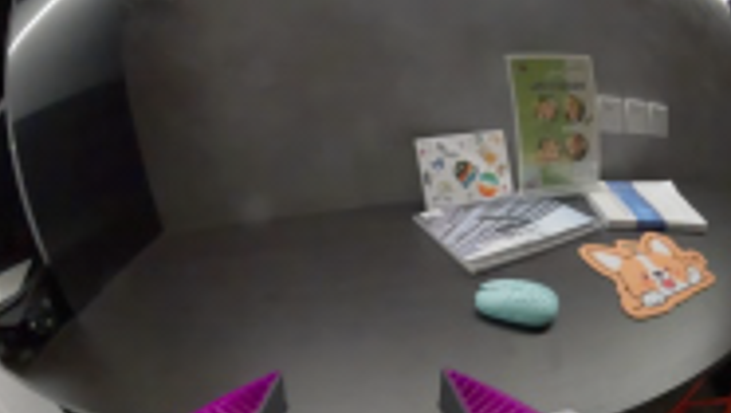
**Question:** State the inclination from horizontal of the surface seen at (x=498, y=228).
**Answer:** 1°.

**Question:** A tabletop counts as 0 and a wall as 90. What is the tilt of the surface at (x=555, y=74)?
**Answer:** 90°.

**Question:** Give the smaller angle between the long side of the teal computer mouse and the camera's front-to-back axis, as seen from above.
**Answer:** 58°.

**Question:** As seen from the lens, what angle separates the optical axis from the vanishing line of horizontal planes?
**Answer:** 20°.

